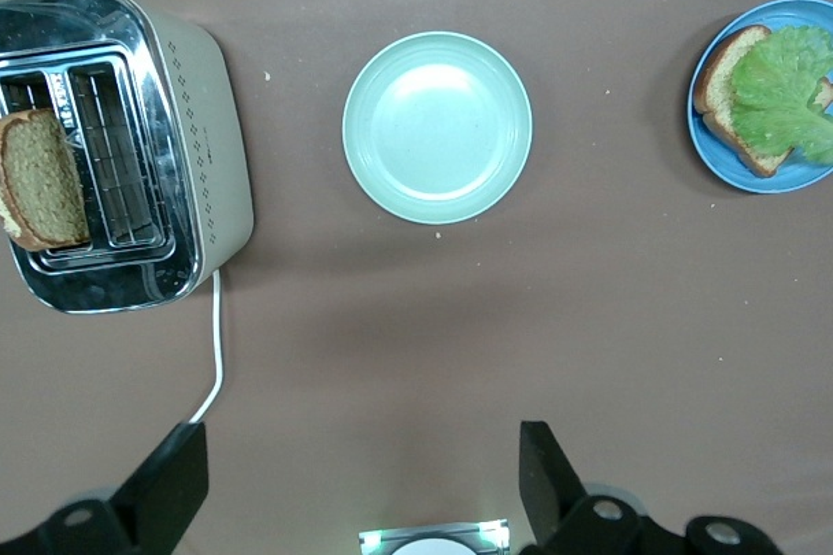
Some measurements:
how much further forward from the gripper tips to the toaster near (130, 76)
24.0 cm.
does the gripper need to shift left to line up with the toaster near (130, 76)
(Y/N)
Y.
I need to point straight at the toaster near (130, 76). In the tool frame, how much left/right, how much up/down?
18.9 cm to the left, then 15.7 cm up.
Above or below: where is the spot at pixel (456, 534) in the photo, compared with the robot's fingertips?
Below.
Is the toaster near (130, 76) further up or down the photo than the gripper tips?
Up.
